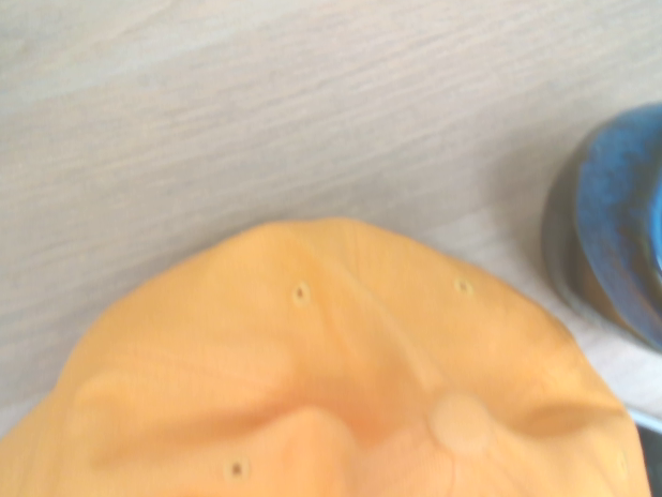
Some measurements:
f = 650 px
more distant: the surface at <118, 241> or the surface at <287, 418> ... the surface at <118, 241>
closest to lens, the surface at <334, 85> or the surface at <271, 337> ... the surface at <271, 337>
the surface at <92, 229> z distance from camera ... 24.1 centimeters
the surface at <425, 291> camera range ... 21.3 centimeters
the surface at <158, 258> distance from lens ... 24.3 centimeters
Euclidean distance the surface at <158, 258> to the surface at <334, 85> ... 9.4 centimeters
